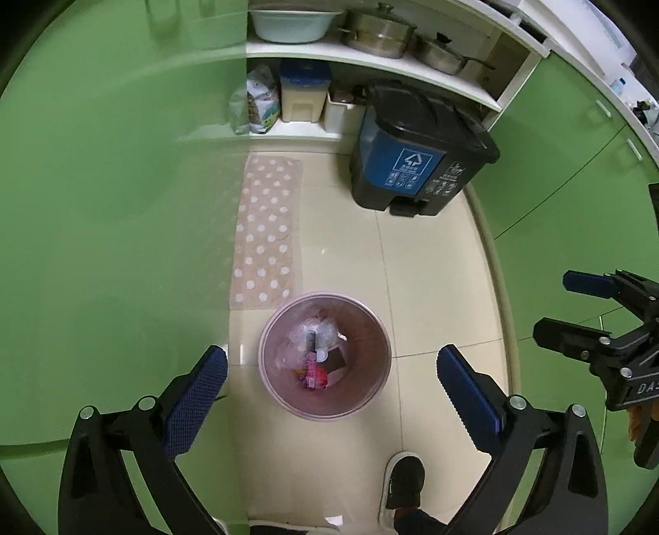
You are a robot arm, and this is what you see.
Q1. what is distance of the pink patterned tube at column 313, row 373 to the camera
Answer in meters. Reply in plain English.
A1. The range from the camera to the pink patterned tube at column 313, row 373 is 0.529 m.

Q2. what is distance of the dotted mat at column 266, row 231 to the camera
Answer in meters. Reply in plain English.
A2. The range from the camera to the dotted mat at column 266, row 231 is 0.761 m.

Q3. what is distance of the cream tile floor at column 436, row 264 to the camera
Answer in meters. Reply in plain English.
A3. The range from the camera to the cream tile floor at column 436, row 264 is 0.829 m.

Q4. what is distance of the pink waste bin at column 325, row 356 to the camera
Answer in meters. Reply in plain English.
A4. The range from the camera to the pink waste bin at column 325, row 356 is 0.542 m.

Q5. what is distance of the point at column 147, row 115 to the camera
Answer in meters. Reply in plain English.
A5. The range from the camera to the point at column 147, row 115 is 0.154 m.

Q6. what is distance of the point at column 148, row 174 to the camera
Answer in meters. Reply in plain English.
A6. The range from the camera to the point at column 148, row 174 is 0.187 m.

